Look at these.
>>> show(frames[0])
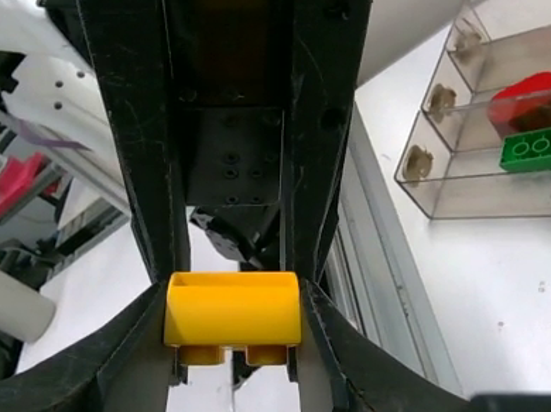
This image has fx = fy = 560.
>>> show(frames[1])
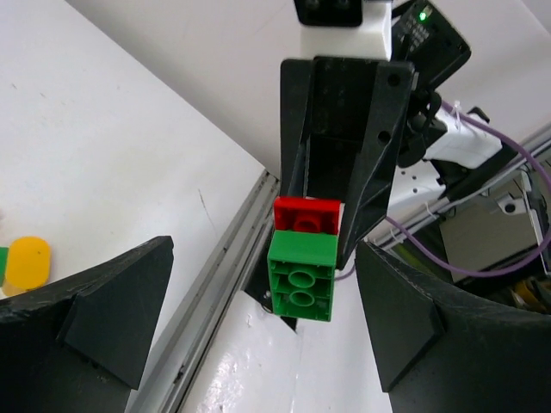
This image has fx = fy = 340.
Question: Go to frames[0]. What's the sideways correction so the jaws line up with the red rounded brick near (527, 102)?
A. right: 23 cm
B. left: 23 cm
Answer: A. right: 23 cm

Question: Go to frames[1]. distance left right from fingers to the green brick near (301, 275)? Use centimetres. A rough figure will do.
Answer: Right: 2 cm.

